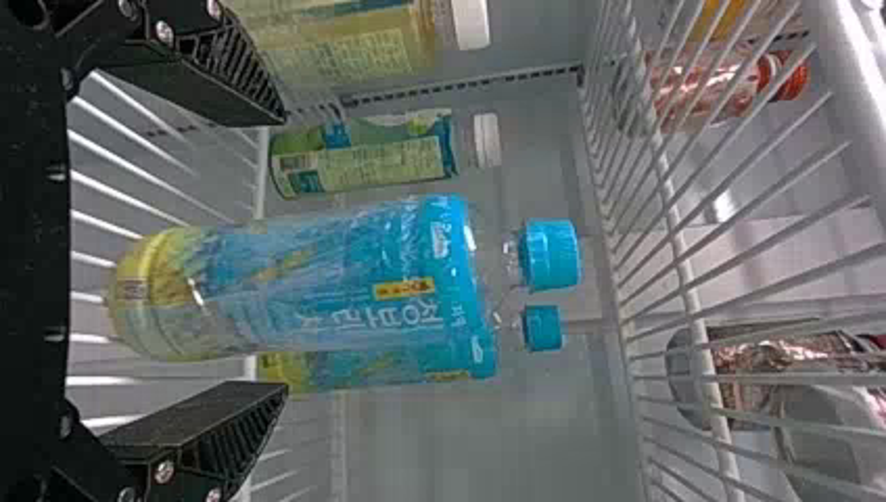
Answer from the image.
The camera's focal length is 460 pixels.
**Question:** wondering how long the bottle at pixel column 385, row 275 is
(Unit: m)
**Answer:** 0.207

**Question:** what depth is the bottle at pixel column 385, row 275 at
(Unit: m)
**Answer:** 0.183

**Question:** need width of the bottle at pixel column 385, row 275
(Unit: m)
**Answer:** 0.061

